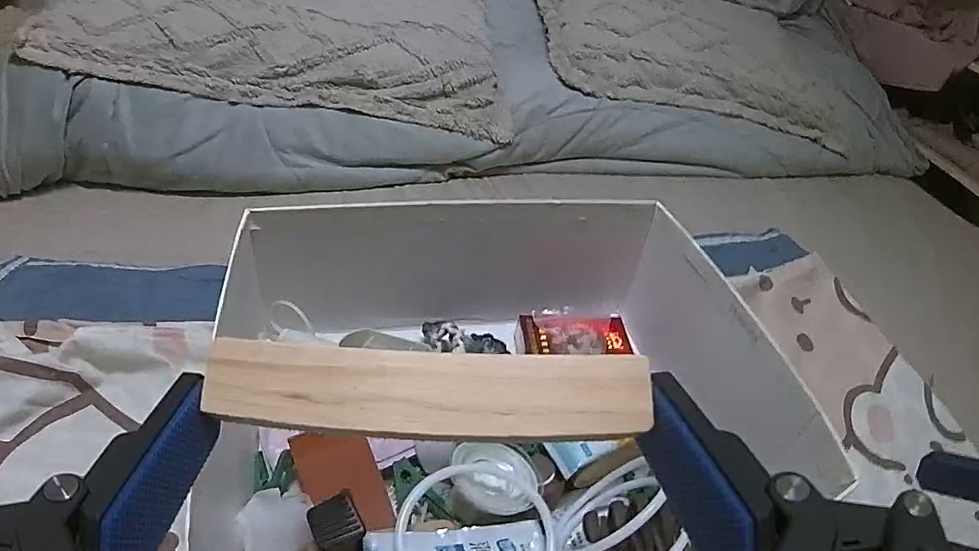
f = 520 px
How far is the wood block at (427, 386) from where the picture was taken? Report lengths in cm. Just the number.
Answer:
10.0
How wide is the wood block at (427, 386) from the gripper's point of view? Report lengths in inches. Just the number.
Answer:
0.7
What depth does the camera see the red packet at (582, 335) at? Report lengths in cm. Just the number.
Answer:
34.8
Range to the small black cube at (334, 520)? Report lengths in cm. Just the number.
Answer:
20.7
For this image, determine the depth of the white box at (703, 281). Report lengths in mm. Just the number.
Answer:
317
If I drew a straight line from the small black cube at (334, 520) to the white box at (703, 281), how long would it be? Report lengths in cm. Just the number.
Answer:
27.6
